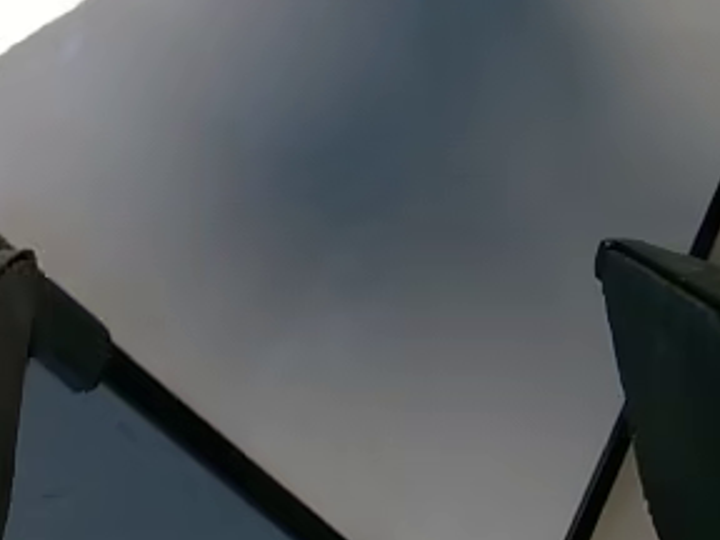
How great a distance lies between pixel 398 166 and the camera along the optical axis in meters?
0.211

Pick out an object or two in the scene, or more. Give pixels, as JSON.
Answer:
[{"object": "side knob", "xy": [68, 333]}]

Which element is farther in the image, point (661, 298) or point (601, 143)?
point (601, 143)

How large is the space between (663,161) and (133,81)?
0.133 meters

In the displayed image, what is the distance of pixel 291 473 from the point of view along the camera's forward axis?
0.184 metres

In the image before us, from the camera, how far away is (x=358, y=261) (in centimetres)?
20.2

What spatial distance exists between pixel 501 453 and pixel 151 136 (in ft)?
0.312

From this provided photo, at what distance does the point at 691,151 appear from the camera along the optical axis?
0.832 ft

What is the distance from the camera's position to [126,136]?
0.596 ft

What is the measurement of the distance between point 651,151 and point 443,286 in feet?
0.237

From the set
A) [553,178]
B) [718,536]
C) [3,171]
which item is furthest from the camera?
[553,178]

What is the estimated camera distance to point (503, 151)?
8.89 inches

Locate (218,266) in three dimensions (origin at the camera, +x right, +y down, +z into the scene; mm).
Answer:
(-27, -1, 186)

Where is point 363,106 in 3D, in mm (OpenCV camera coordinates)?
(0, -35, 210)

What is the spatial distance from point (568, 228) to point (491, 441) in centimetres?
5.4

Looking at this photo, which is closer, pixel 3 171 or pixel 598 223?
pixel 3 171

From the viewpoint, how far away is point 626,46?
25.2 centimetres

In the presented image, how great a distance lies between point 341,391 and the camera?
0.193m
